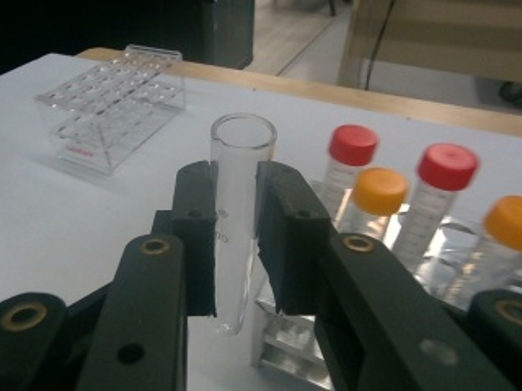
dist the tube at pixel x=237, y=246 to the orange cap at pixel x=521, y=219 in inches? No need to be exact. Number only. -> 4
